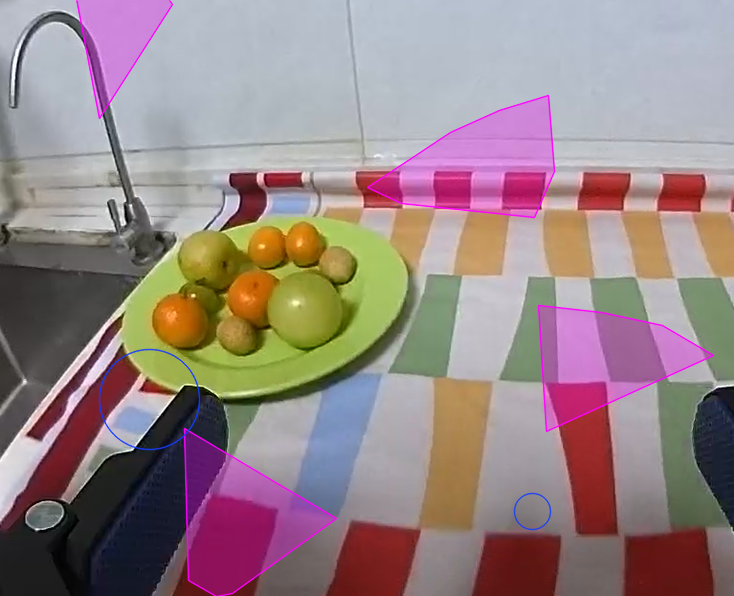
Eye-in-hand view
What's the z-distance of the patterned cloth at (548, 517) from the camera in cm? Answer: 27.3
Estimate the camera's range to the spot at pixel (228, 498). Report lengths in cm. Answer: 31.0
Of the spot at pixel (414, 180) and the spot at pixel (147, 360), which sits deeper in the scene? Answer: spot at pixel (414, 180)
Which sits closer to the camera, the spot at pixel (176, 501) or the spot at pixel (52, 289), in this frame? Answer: spot at pixel (176, 501)
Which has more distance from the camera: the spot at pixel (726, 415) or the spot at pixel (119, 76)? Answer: spot at pixel (119, 76)
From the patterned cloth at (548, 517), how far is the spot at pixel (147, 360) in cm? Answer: 27.4
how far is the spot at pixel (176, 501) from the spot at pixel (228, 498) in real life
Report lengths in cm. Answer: 23.1
